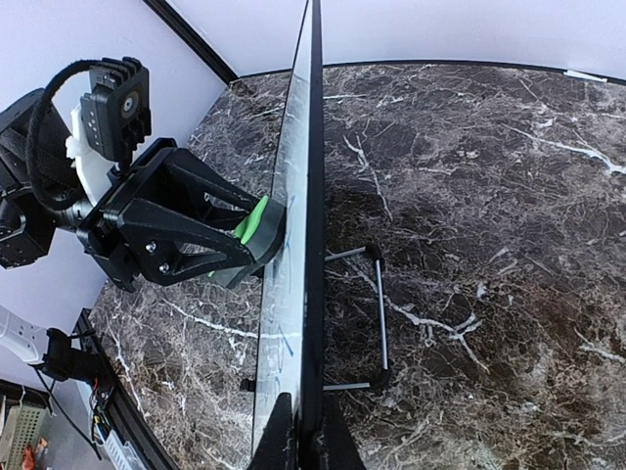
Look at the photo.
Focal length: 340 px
Camera distance of the spot at (66, 194)?
A: 343 millimetres
B: 117 millimetres
C: 200 millimetres
C

Is the eraser at pixel (256, 221) at less than 390 millimetres from the camera?
A: No
B: Yes
B

Distance of the board at pixel (311, 176) from the lens?
A: 113 millimetres
B: 70 millimetres
A

Find the difference in distance from the camera, the spot at (185, 401) versus the spot at (494, 407).
A: 277 millimetres
B: 112 millimetres
C: 435 millimetres
D: 176 millimetres
D

the depth at the spot at (331, 361)?
A: 332 millimetres
B: 628 millimetres
C: 176 millimetres
A

Is it the case that the spot at (572, 315) lies farther from the camera than the spot at (481, 40)?
A: Yes
B: No
B

